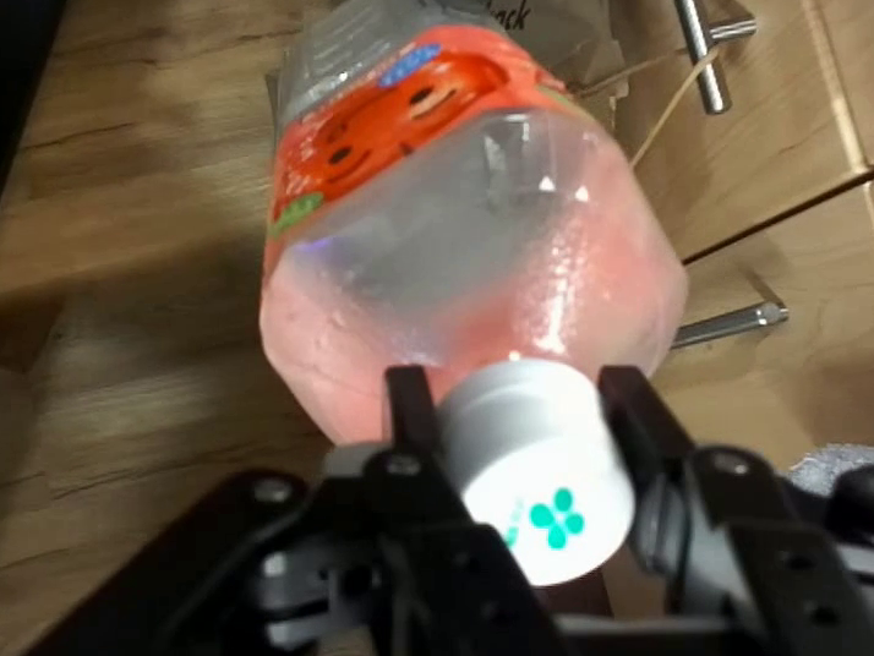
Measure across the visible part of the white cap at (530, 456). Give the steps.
Real size ≈ 3.8 cm
Opposite edges: (497, 364), (574, 576)
Size in pixels = sqrt((574 - 497)^2 + (576 - 364)^2) = 226 px
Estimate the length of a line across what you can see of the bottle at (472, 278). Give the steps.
Real size ≈ 8.8 cm
Opposite edges: (323, 429), (611, 140)
Size in pixels = sqrt((611 - 323)^2 + (429 - 140)^2) = 408 px
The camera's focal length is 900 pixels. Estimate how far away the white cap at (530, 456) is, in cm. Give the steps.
Depth = focal length * real size / size in pixels = 900 * 3.8 / 226 = 15.1 cm
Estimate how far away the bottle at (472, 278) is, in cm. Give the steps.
Depth = focal length * real size / size in pixels = 900 * 8.8 / 408 = 19.4 cm
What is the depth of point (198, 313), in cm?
103.4
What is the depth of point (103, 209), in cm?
104.0
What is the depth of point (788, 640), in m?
0.085
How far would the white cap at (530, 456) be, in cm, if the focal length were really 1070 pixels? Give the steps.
Depth = focal length * real size / size in pixels = 1070 * 3.8 / 226 = 18.0 cm
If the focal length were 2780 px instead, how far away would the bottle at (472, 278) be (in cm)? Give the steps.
Depth = focal length * real size / size in pixels = 2780 * 8.8 / 408 = 60.0 cm
